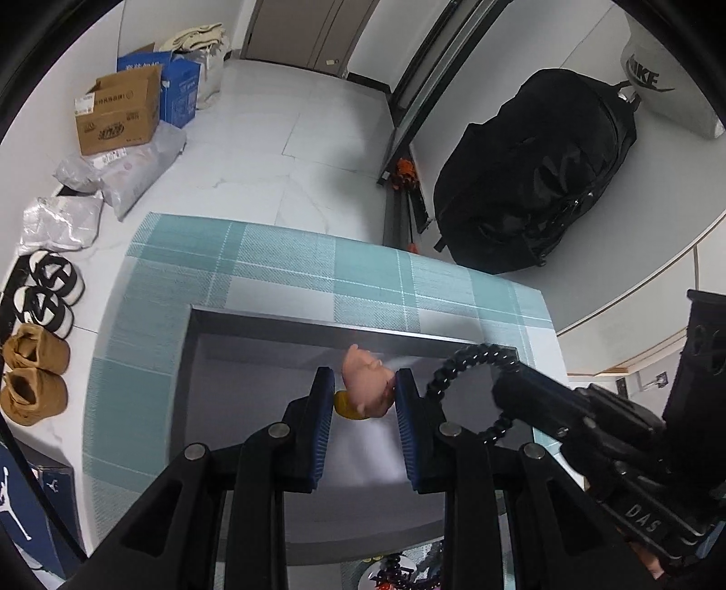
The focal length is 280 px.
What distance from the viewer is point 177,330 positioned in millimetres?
142

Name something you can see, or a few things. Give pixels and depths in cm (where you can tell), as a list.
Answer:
- grey tray (254, 327): 11.3 cm
- small pink figurine (368, 386): 10.6 cm
- bracelet (472, 363)

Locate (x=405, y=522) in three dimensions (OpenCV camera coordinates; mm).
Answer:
(27, 131, 135)

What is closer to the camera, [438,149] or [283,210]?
[283,210]

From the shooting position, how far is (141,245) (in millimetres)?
151

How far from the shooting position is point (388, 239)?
0.872 m

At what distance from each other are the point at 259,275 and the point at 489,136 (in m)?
0.479

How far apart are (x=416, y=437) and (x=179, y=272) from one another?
173mm

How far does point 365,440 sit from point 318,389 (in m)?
0.076

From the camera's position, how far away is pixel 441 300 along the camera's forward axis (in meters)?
0.240

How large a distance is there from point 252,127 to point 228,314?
1.205m

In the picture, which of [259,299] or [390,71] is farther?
[390,71]

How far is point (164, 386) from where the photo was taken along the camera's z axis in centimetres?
12.4

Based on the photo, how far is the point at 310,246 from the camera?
0.693 feet

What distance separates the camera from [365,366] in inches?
4.38

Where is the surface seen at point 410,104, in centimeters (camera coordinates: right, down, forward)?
(26.2, -110.9, 119.7)

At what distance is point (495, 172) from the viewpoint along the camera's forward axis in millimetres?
386

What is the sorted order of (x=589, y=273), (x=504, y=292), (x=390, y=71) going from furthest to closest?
(x=390, y=71)
(x=589, y=273)
(x=504, y=292)
